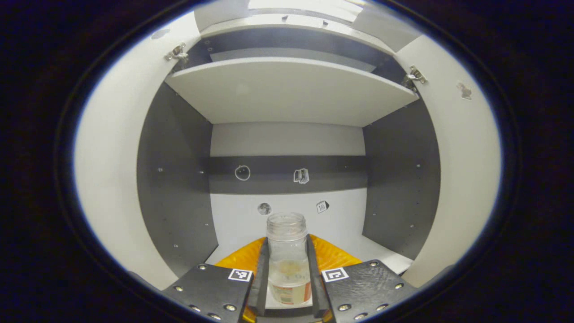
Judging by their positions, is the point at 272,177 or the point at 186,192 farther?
the point at 272,177

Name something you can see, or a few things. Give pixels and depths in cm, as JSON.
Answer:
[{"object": "bottle", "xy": [287, 255], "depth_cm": 10.2}]

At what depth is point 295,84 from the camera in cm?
22.5

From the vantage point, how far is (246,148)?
1.326ft

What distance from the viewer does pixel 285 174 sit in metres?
0.409

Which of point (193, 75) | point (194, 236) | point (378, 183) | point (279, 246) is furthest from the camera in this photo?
point (378, 183)

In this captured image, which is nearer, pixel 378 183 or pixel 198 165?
pixel 198 165

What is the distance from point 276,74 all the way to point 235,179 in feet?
1.063

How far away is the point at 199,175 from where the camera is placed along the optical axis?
0.318 m

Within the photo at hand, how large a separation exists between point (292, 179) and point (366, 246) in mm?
358

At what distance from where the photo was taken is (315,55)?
27.7 centimetres

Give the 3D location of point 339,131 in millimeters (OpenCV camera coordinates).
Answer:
(172, -119, 439)

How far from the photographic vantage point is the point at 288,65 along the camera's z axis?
169mm

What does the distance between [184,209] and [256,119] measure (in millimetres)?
327

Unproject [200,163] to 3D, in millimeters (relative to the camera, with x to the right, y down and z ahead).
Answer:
(-225, 1, 325)

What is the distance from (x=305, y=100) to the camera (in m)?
0.288

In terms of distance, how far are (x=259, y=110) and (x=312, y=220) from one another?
387 millimetres

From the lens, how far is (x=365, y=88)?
21.3 cm
